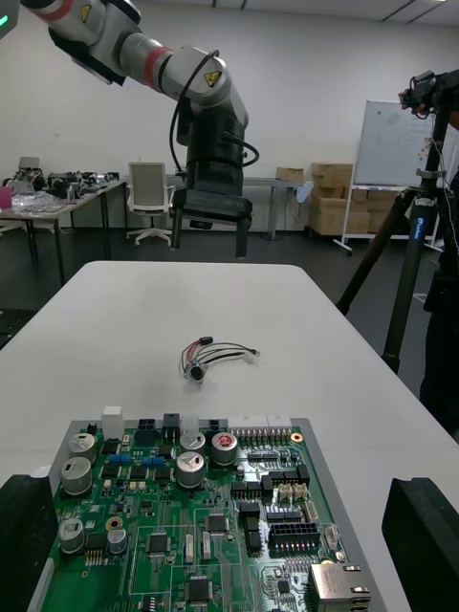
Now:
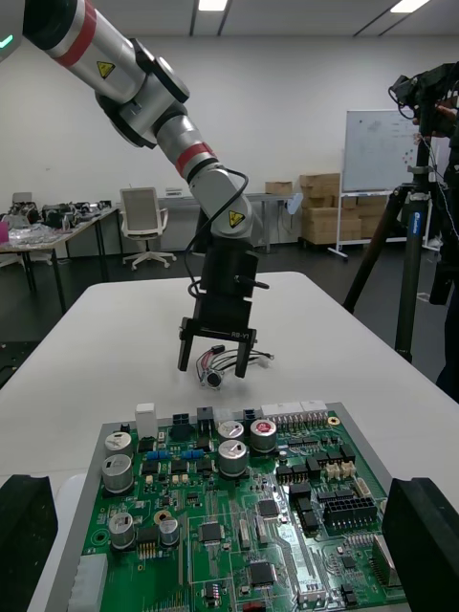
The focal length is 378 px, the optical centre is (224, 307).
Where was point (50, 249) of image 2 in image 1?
[52, 219]
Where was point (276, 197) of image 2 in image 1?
[286, 183]
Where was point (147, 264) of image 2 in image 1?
[151, 241]
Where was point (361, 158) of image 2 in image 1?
[376, 151]
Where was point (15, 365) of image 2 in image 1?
[10, 333]
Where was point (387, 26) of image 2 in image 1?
[417, 13]
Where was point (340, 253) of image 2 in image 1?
[345, 246]
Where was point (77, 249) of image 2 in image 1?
[82, 219]
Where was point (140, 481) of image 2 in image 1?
[98, 484]
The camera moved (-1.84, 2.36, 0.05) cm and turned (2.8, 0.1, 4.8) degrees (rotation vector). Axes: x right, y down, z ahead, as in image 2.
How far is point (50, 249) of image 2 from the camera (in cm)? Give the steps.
Match in image 1: (52, 219)
Lens distortion: small
With the camera's turn undone = (52, 219) rotated by (-2.8, -0.1, -4.8) degrees = (47, 253)
Parallax in y = 253 - 249 = 4 px, too small to triangulate
Estimated depth ≈ 224.0 cm
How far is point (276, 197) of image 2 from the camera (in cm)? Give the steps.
Match in image 1: (286, 183)
Lens distortion: small
With the camera's turn undone = (286, 183) rotated by (-2.8, -0.1, -4.8) degrees = (275, 199)
Parallax in y = 199 - 197 = 2 px, too small to triangulate
Estimated depth ≈ 475.3 cm
